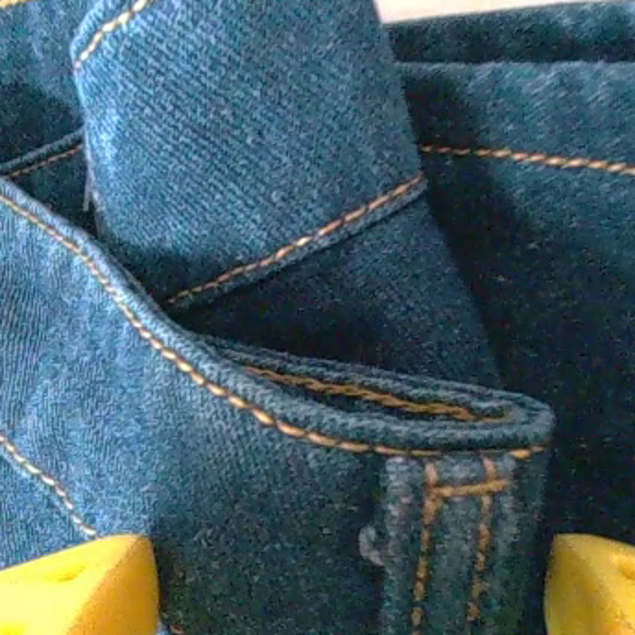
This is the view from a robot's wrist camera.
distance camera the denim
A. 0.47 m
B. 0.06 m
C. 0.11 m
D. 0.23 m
C
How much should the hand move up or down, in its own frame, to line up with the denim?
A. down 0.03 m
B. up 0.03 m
B
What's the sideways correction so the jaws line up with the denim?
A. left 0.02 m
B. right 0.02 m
A
